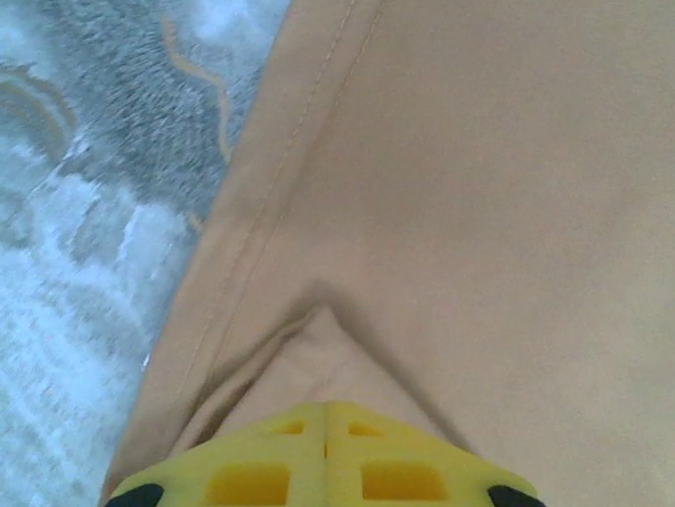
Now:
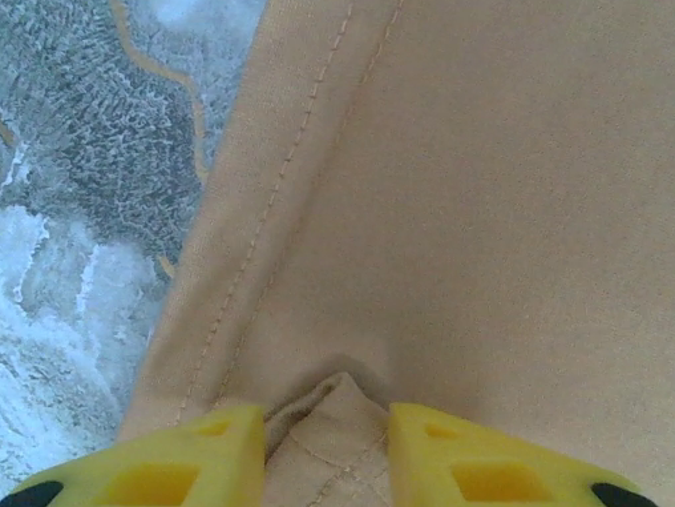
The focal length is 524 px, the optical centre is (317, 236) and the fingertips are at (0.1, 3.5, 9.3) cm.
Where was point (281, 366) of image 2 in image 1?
[276, 296]
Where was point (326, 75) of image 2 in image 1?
[321, 78]
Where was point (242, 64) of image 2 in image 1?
[259, 69]
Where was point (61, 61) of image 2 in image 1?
[120, 64]
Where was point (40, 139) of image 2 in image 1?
[98, 122]
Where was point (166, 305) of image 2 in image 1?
[192, 257]
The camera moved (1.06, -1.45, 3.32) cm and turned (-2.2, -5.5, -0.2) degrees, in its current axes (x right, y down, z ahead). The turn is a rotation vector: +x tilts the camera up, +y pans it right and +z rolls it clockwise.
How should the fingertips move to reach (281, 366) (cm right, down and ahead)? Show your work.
In image 1: (276, 296)
Lens distortion: small
Without the rotation = (276, 296) rotated by (2.2, 5.5, 0.2) degrees = (326, 275)
Disparity in y = 275 - 366 = -91 px
Pixels from centre = 275 - 236 = 39 px
Depth = (focal length * move down - pixels from centre * move ahead) / disparity = (524 * (-1.45) - 39 * 3.32) / (-91) = (-759.8 - 129.48) / (-91) = -889.28 / (-91) = 9.8 cm
Right of the camera = (x - centre x) * depth / focal length = (281 - 317) * 9.8 / 524 = -0.7 cm
Down from the camera = (y - centre y) * depth / focal length = (366 - 236) * 9.8 / 524 = 2.4 cm
From the fingertips = (right, down, depth) - fingertips = (-0.7, 2.4, 9.8) - (0.1, 3.5, 9.3) = (-0.8, -1.1, 0.5) cm
Between the fingers? maybe
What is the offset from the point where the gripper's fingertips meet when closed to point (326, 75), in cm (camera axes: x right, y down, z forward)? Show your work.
In image 1: (321, 78)
Lens distortion: small
Without the rotation = (321, 78) rotated by (2.2, 5.5, 0.2) degrees = (372, 55)
Disparity in x = 372 - 326 = 46 px
Pixels from centre = 372 - 317 = 55 px
Depth = (focal length * move right - pixels from centre * move ahead) / disparity = (524 * 1.06 - 55 * 3.32) / 46 = (555.44 - 182.6) / 46 = 372.84 / 46 = 8.1 cm
Right of the camera = (x - centre x) * depth / focal length = (326 - 317) * 8.1 / 524 = 0.1 cm
Down from the camera = (y - centre y) * depth / focal length = (75 - 236) * 8.1 / 524 = -2.5 cm
From the fingertips = (right, down, depth) - fingertips = (0.1, -2.5, 8.1) - (0.1, 3.5, 9.3) = (0.0, -6.0, -1.2) cm
Between the fingers? no
